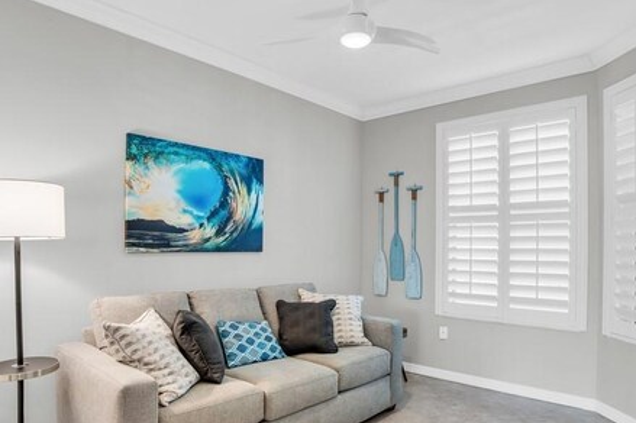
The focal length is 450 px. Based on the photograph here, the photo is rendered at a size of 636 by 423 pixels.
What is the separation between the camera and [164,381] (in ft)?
6.93

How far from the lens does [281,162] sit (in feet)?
13.3

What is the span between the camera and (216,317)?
9.71 feet

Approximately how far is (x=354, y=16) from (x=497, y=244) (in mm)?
2446

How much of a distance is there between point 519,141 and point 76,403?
3694mm

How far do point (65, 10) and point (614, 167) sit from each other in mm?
3745

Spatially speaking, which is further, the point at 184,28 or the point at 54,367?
the point at 184,28

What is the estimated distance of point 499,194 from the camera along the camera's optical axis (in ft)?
12.9

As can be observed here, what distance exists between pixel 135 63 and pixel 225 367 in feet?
6.72

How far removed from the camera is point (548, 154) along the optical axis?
371 cm

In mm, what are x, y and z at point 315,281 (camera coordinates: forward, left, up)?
(4286, 29, -685)

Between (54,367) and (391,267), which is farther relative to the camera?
(391,267)

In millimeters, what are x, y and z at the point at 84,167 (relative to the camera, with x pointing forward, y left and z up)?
(2741, 1414, 260)

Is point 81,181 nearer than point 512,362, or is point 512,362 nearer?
point 81,181

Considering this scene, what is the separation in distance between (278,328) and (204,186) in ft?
3.89

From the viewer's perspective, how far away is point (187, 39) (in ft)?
10.7

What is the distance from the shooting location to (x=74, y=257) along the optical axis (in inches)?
105

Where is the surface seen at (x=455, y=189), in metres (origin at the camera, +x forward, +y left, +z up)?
(4.22, -1.27, 0.20)

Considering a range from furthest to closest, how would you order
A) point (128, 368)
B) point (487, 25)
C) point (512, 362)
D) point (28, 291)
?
point (512, 362) > point (487, 25) > point (28, 291) > point (128, 368)

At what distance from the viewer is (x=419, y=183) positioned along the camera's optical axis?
14.7 feet

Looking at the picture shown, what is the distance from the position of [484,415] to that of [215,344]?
213 cm

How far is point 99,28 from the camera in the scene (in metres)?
2.86

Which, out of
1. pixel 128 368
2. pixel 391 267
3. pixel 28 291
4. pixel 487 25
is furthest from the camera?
pixel 391 267
